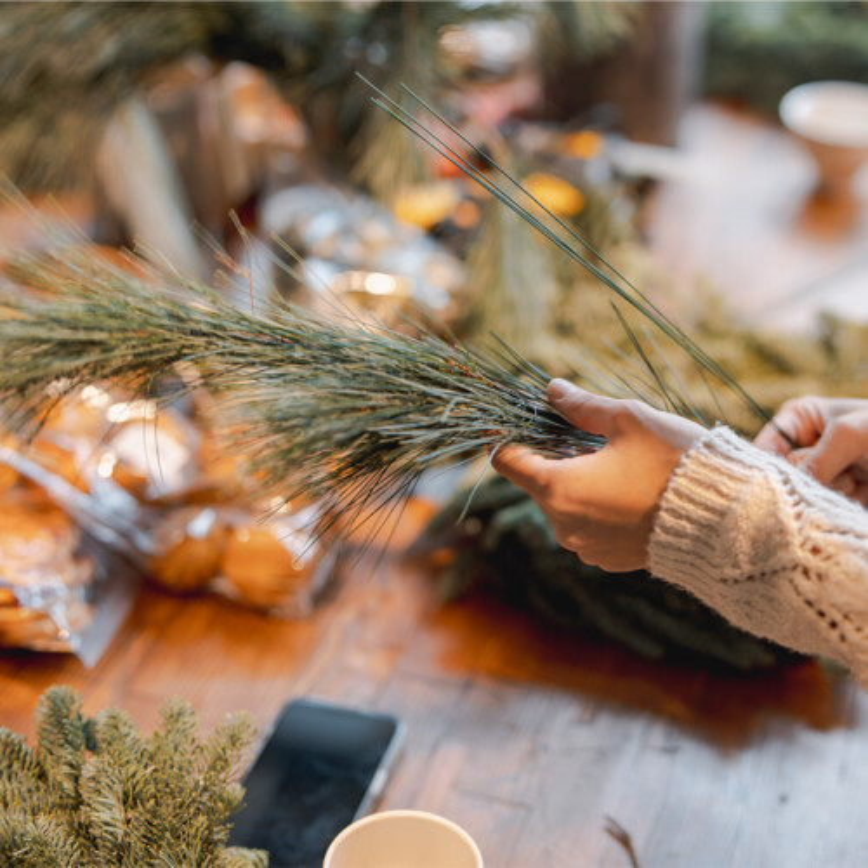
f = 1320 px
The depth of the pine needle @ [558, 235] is 64.5 centimetres.
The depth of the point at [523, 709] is 53.9 centimetres.
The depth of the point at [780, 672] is 54.9 centimetres.
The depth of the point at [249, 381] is 44.0 centimetres.
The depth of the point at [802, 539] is 39.4 centimetres.
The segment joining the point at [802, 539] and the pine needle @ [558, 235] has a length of 28.6 centimetres.
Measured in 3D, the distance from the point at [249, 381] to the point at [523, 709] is 19.1 centimetres.
